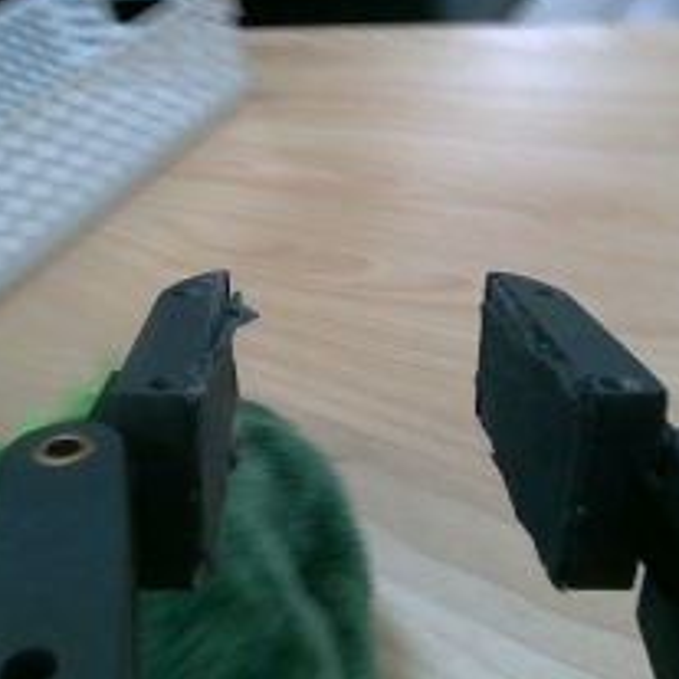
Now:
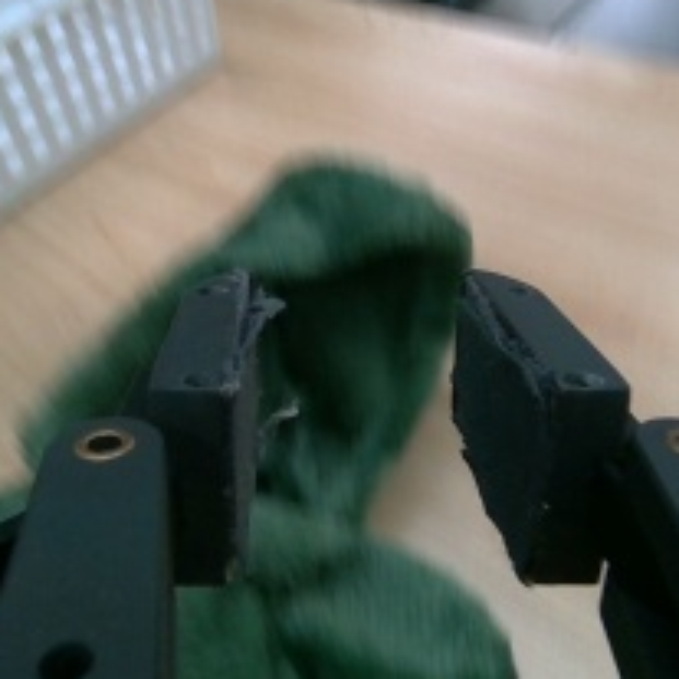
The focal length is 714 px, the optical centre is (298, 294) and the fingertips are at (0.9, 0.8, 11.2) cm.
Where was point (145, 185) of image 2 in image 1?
[194, 193]
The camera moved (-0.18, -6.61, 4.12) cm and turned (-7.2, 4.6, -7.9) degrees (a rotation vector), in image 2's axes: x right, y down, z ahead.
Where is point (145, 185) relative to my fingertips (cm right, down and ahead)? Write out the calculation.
Same point in image 1: (194, 193)
Lens distortion: small
Without the rotation = (194, 193) rotated by (7.2, -4.6, 7.9) degrees = (153, 79)
Parallax in y = 79 - 185 = -106 px
Pixels from centre = 79 - 294 = -215 px
Depth = (focal length · move down - pixels from centre · move ahead) / parallax = (714 · (-6.61) - (-215) · 4.12) / (-106) = (-4719.54 - (-885.8)) / (-106) = -3833.74 / (-106) = 36.2 cm
Right of the camera = (x - centre x) · depth / focal length = (145 - 298) · 36.2 / 714 = -7.8 cm
Down from the camera = (y - centre y) · depth / focal length = (185 - 294) · 36.2 / 714 = -5.5 cm
Offset = (right, down, depth) - fingertips = (-7.8, -5.5, 36.2) - (0.9, 0.8, 11.2) = (-8.7, -6.3, 25.0) cm
Between the fingers? no
